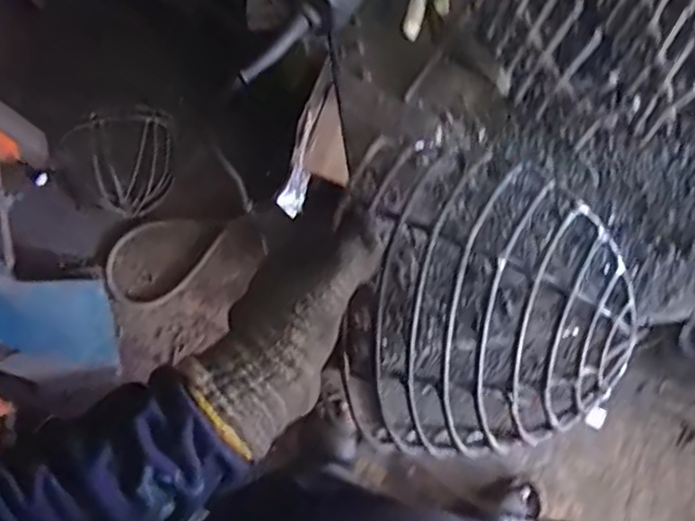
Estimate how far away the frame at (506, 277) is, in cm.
41.0
